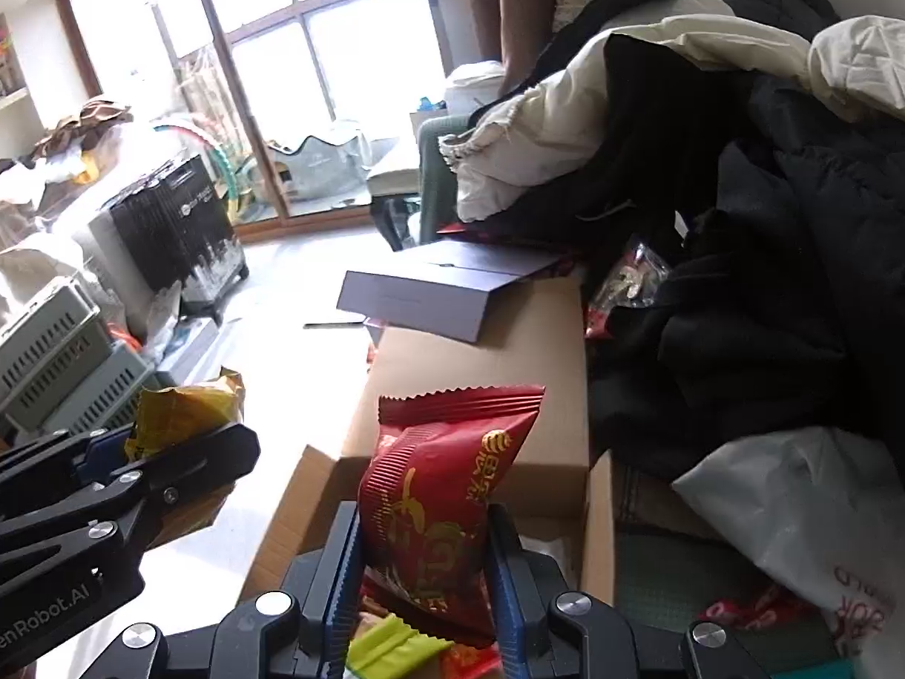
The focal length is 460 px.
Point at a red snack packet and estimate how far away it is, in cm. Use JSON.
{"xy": [443, 451], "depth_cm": 10.3}
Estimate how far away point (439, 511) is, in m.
0.101
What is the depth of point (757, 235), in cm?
22.2
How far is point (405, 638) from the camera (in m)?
0.339
